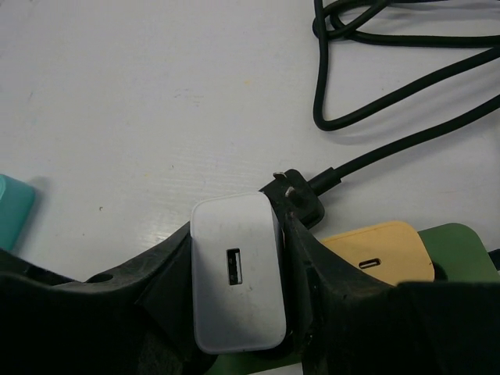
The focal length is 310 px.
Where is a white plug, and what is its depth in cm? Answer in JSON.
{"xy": [238, 305], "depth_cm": 10.9}
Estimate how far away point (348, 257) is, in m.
0.126
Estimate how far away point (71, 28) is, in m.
0.290
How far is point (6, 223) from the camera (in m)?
0.221
